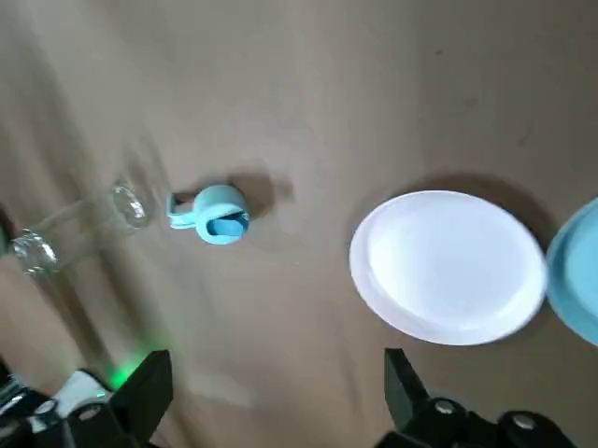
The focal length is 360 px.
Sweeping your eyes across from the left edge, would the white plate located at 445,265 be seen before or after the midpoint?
after
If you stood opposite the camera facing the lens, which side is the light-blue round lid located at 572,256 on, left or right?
left
